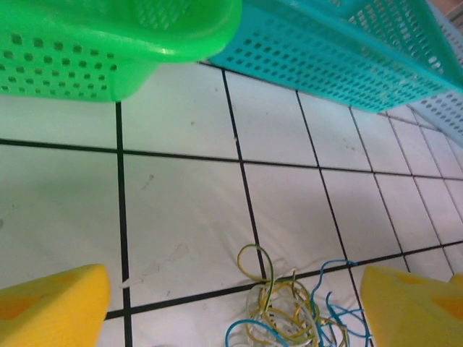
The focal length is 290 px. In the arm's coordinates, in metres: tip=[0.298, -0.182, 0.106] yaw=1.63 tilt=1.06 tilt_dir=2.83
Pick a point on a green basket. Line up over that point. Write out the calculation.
Green basket: pixel (73, 32)
Where the gripper would land: (145, 299)
Gap right in the picture ≈ -0.067 m
Gap up in the picture ≈ 0.077 m
Picture right, in the arm's axes = (cos(yaw), sin(yaw)) = (cos(1.63), sin(1.63)) = (-0.059, 0.998)
Picture up, in the arm's axes = (-sin(yaw), cos(yaw)) = (-0.998, -0.059)
Move = gap right × picture right + gap up × picture up = -0.067 × (-0.059, 0.998) + 0.077 × (-0.998, -0.059) = (-0.073, -0.071) m
New position = tip + move = (0.298, -0.182) + (-0.073, -0.071) = (0.225, -0.253) m
Length of the move = √((-0.073)² + (-0.071)²) = 0.102 m
Lined up to begin with (within 0.02 m)? 0.102 ≥ 0.02, so no
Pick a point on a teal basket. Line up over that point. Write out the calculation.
Teal basket: pixel (372, 56)
Where the gripper would land: (145, 299)
Gap right in the picture ≈ 0.150 m
Gap up in the picture ≈ 0.203 m
Picture right, in the arm's axes = (cos(yaw), sin(yaw)) = (cos(1.63), sin(1.63)) = (-0.059, 0.998)
Picture up, in the arm's axes = (-sin(yaw), cos(yaw)) = (-0.998, -0.059)
Move = gap right × picture right + gap up × picture up = 0.150 × (-0.059, 0.998) + 0.203 × (-0.998, -0.059) = (-0.211, 0.138) m
New position = tip + move = (0.298, -0.182) + (-0.211, 0.138) = (0.087, -0.044) m
Length of the move = √((-0.211)² + 0.138²) = 0.252 m
Lined up to begin with (within 0.02 m)? 0.252 ≥ 0.02, so no
